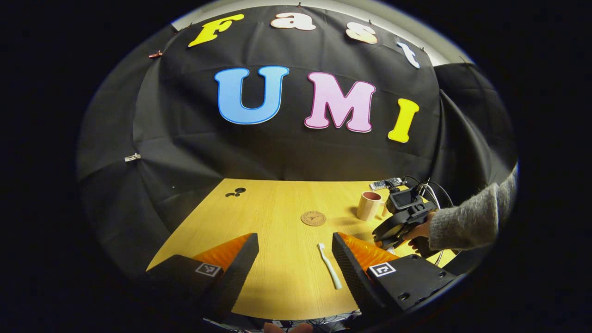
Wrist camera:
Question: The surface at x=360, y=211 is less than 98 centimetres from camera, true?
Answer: Yes.

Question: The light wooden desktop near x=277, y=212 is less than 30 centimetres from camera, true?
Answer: No.

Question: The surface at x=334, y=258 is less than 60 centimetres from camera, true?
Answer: Yes.

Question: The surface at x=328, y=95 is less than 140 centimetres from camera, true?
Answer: Yes.

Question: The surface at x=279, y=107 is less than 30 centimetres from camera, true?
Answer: No.

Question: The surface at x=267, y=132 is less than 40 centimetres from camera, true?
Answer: No.

